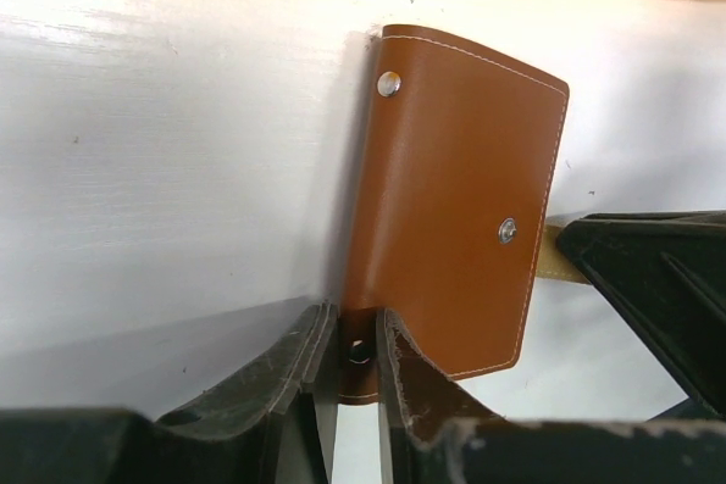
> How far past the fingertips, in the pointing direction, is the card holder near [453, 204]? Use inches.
Approximately 1.2 in.
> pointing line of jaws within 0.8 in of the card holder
Nope.
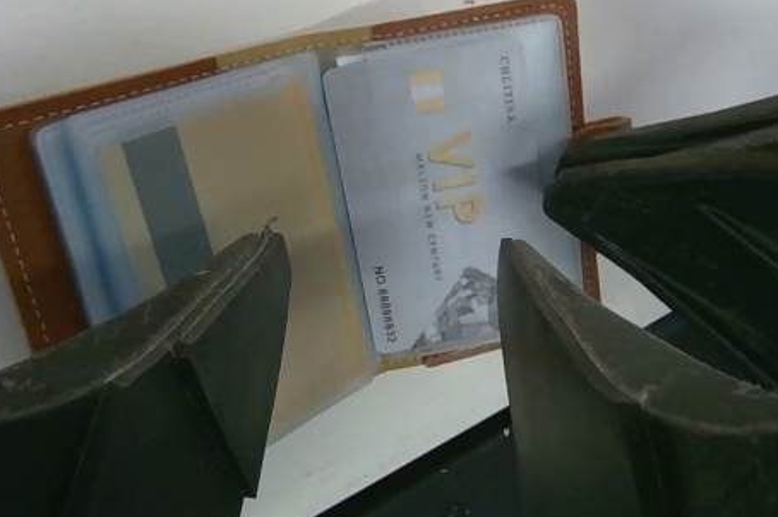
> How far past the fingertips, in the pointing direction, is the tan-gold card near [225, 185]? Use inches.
Approximately 1.0 in.
